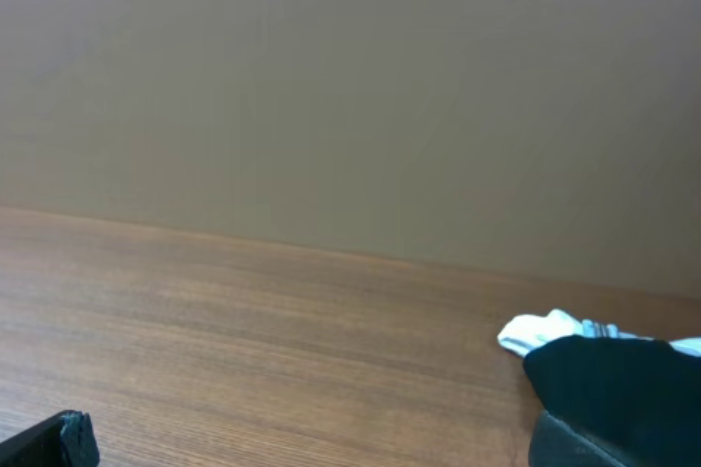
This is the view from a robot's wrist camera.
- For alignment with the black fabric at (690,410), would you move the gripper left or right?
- In this image, the black fabric at (690,410) sits on the gripper's right.
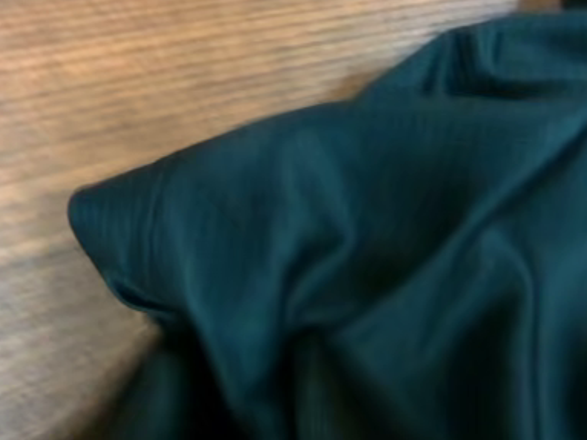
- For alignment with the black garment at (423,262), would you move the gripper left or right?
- In this image, the black garment at (423,262) sits on the gripper's right.
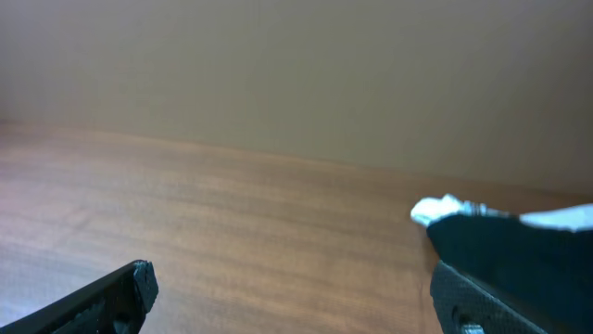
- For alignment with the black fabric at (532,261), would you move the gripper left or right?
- In this image, the black fabric at (532,261) sits on the gripper's right.
